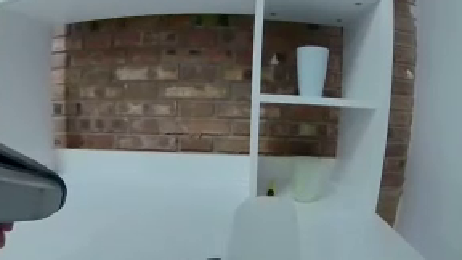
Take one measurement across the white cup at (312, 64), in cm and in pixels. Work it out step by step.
True span ≈ 12.6 cm
Edge pixels: (312, 45), (312, 98)
Apparent span = 98 - 45 = 53 px
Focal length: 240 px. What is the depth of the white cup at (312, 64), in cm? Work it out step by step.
Depth = focal length × true span / apparent span = 240 × 12.6 / 53 = 57.1 cm
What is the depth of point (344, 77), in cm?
67.9
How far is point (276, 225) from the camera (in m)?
0.116
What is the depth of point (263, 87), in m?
0.791
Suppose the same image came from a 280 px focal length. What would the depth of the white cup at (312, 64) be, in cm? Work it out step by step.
Depth = focal length × true span / apparent span = 280 × 12.6 / 53 = 66.6 cm
